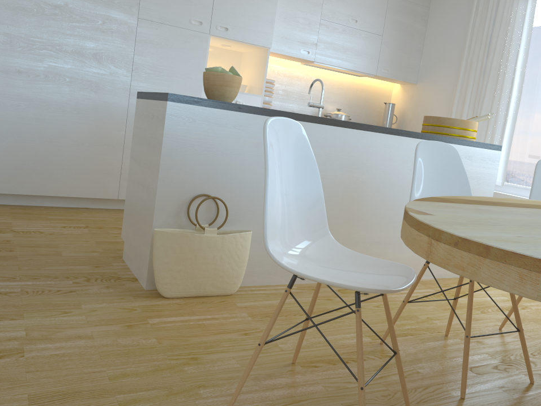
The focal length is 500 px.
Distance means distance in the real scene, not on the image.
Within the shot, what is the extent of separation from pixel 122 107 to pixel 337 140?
1.97m

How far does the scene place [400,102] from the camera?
582 centimetres

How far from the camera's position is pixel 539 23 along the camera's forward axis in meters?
4.43

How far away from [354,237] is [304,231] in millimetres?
1355

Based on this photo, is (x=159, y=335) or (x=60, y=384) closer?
(x=60, y=384)

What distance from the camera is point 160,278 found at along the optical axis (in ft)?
7.68

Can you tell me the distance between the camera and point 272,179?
1.53 metres

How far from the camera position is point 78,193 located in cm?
394

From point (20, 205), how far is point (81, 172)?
0.51 m

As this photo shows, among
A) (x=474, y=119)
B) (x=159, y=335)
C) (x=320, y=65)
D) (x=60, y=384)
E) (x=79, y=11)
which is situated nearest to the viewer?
(x=60, y=384)

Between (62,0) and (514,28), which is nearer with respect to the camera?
(62,0)

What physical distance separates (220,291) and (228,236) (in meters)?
0.28

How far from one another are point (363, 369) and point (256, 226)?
4.46ft

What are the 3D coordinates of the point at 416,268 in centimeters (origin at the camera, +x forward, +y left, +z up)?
(330, -96, -43)

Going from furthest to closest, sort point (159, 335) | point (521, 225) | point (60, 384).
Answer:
point (159, 335) > point (60, 384) > point (521, 225)

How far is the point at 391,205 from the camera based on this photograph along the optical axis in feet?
10.1

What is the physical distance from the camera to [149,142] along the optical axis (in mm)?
2530

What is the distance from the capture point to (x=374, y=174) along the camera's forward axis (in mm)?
2979

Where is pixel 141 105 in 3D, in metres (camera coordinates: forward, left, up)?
(2.71, 0.70, 0.53)

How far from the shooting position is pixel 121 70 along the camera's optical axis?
12.8ft

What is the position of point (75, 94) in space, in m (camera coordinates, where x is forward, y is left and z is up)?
(3.78, 1.48, 0.82)

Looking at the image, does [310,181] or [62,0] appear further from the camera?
[62,0]

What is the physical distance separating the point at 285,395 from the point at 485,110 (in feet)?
12.8
